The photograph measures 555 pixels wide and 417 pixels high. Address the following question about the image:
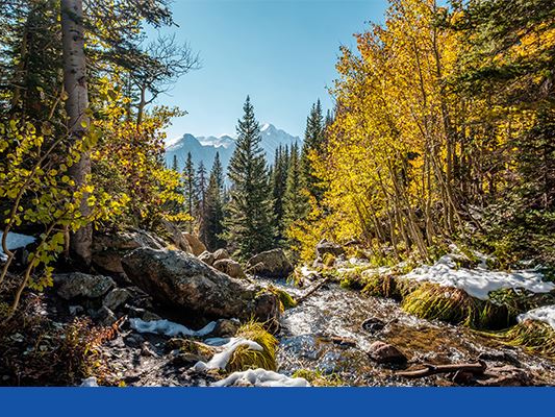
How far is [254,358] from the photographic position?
164 inches

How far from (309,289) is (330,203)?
15.5 ft

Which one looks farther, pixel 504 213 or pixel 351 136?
pixel 351 136

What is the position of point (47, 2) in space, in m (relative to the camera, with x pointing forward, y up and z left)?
(5.32, 3.43, 3.84)

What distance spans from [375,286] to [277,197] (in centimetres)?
3051

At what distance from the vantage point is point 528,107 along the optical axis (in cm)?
541

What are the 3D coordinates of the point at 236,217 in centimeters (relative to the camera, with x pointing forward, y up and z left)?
(2761, -75, 347)

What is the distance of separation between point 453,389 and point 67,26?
701cm

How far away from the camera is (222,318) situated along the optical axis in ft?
18.4

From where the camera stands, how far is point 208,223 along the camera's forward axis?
3968 cm

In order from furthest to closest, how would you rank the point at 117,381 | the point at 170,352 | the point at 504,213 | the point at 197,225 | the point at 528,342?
the point at 197,225 > the point at 504,213 > the point at 528,342 > the point at 170,352 > the point at 117,381

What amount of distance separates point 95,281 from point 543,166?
8.38 metres

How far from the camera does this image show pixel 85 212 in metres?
5.64

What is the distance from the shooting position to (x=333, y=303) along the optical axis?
9.07m

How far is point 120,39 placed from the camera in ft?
18.9

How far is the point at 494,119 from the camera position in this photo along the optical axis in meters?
5.95

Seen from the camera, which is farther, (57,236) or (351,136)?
(351,136)

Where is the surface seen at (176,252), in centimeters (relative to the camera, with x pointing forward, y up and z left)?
(587, -81, 184)

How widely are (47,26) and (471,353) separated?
9.09 metres

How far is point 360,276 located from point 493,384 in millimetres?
7069

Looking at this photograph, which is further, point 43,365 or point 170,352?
point 170,352

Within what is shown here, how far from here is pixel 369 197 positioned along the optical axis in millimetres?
13007

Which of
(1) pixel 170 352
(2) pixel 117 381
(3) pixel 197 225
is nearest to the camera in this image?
(2) pixel 117 381
